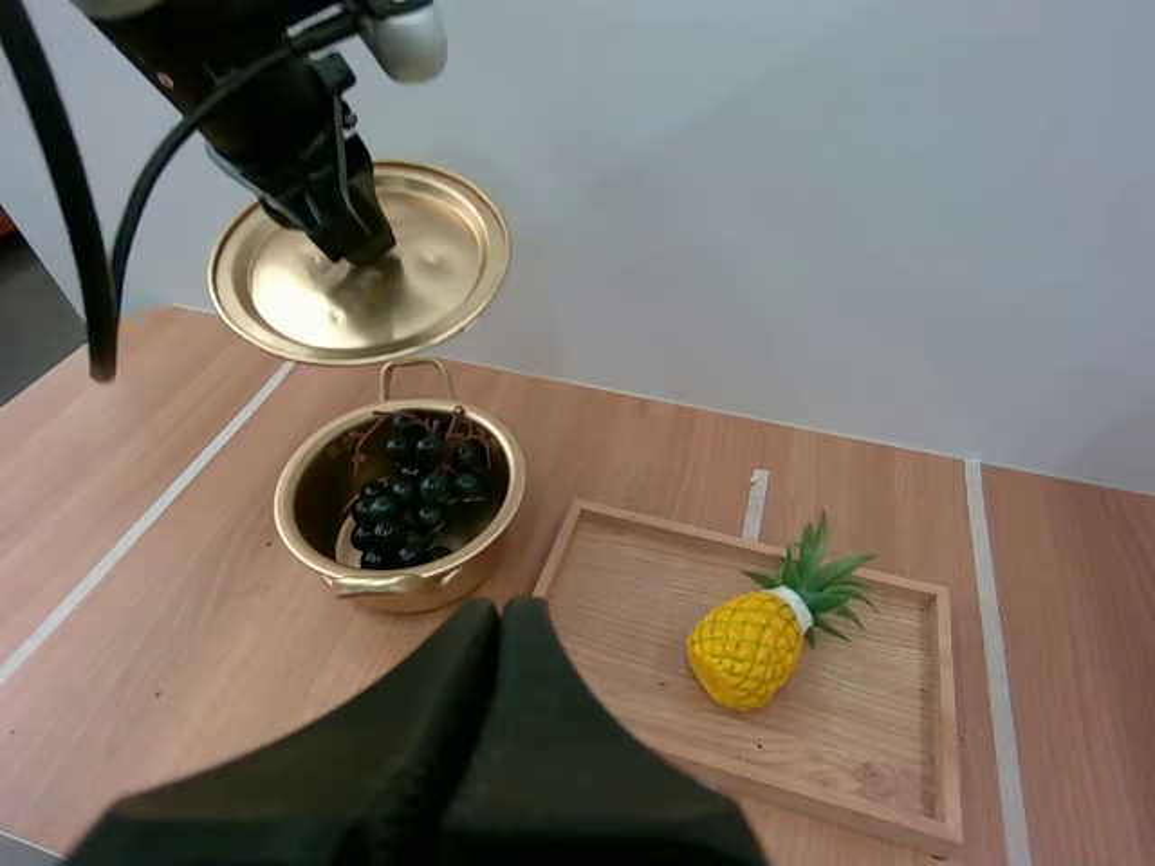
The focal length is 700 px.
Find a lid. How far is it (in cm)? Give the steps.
Location: (307, 307)
Opposite edges: (222, 315), (505, 221)
Size in pixels = √((505 - 222)² + (315 - 221)²) = 298 px
Real size ≈ 16.9 cm
Distance = focal length × real size / size in pixels = 700 × 16.9 / 298 = 39.7 cm
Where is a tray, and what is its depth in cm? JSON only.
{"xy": [852, 747], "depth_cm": 40.0}
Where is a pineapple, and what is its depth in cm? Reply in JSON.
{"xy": [744, 650], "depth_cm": 38.5}
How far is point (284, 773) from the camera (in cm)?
5.7
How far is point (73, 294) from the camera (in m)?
0.761
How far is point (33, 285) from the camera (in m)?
2.069
